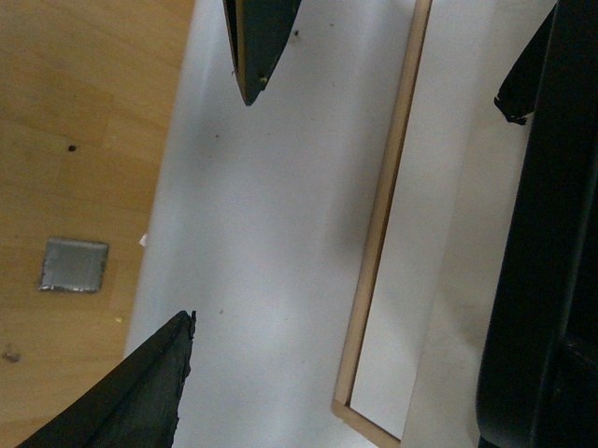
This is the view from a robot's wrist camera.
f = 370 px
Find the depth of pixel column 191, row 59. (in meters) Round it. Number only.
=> 0.20
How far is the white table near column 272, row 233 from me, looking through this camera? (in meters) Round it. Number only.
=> 0.24
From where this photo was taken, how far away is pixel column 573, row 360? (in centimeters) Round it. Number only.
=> 8
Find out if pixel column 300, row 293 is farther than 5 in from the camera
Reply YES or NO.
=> YES
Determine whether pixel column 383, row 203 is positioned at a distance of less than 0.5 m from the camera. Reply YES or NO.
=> YES
